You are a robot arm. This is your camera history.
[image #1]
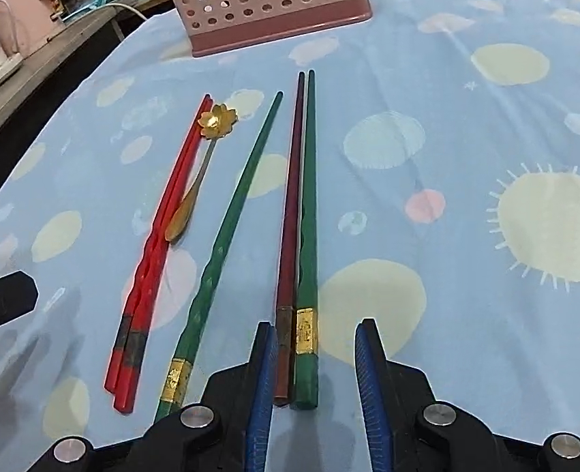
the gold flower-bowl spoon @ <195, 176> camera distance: 0.259 m.
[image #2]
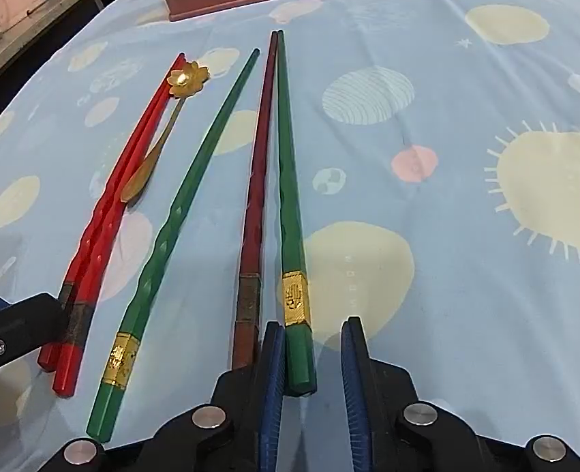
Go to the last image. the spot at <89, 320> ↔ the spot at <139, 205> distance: 0.062 m.
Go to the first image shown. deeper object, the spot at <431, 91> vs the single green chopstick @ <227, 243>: The spot at <431, 91>.
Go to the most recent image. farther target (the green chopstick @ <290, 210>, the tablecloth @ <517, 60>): The tablecloth.
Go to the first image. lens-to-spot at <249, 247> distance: 0.206 m.
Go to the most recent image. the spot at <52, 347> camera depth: 0.147 m.
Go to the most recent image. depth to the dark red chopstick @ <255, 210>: 0.167 m.
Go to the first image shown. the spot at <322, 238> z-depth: 0.196 m.
